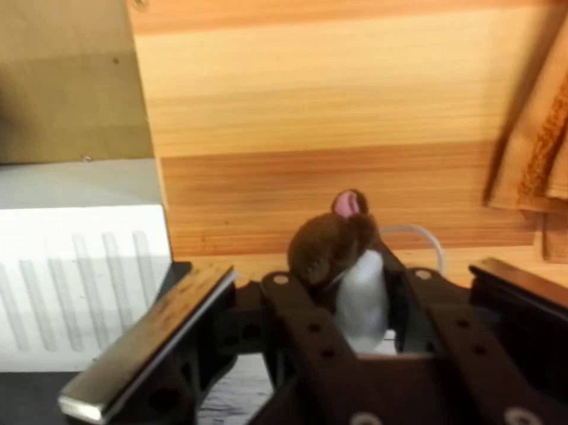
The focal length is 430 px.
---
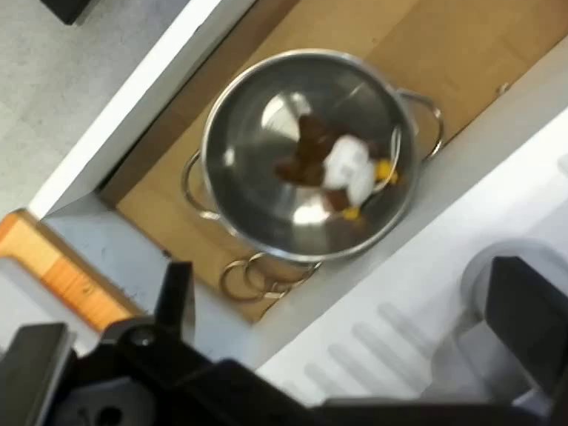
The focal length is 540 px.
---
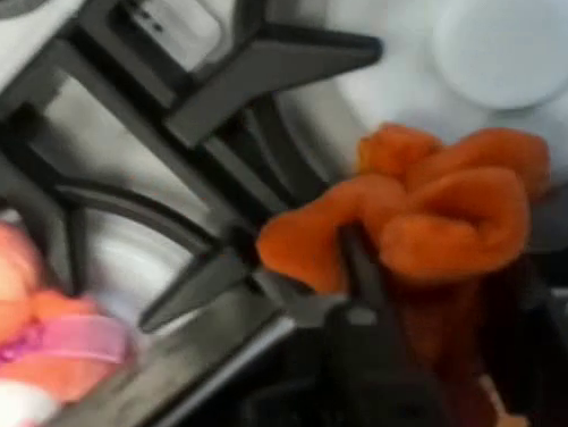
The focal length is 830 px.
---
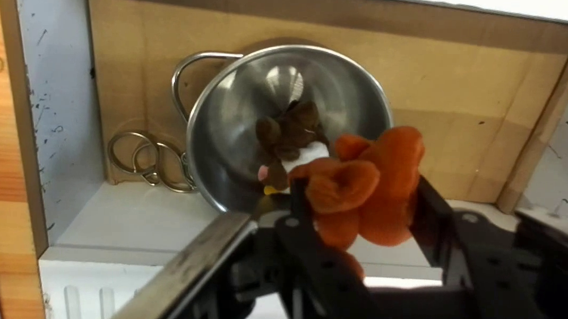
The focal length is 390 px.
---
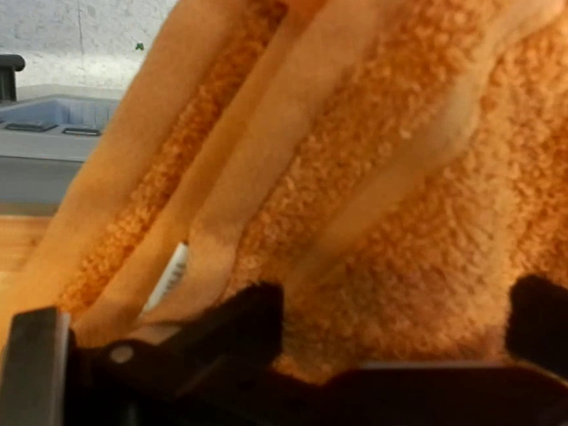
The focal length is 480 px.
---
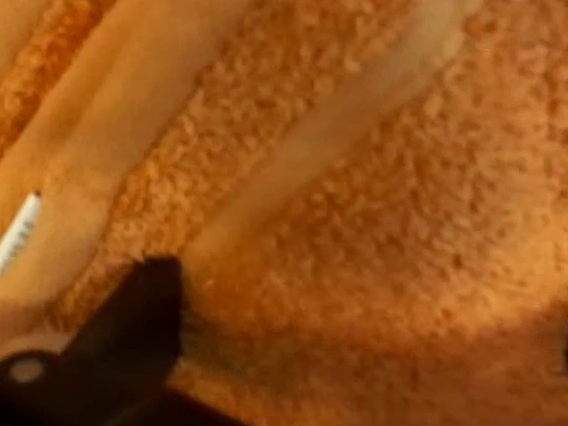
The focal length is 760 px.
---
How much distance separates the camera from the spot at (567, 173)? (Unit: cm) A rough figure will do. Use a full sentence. From the lens, the spot at (567, 173) is about 13 cm away.
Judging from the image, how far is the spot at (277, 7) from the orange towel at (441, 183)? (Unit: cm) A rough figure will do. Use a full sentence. The actual distance between the spot at (277, 7) and the orange towel at (441, 183) is close to 4 cm.
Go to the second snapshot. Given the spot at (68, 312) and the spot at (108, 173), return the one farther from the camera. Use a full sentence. Between the spot at (68, 312) and the spot at (108, 173), the more distant from the lens is the spot at (108, 173).
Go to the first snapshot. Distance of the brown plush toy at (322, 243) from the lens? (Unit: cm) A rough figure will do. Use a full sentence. Seen from the camera, the brown plush toy at (322, 243) lies at a depth of 14 cm.
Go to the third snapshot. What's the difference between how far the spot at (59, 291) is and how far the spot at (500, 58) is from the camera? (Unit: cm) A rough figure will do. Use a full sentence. Compared with the spot at (500, 58), the spot at (59, 291) is farther from the lens by 5 cm.
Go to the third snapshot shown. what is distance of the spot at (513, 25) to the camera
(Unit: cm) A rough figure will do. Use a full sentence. The spot at (513, 25) sits 16 cm from the camera.
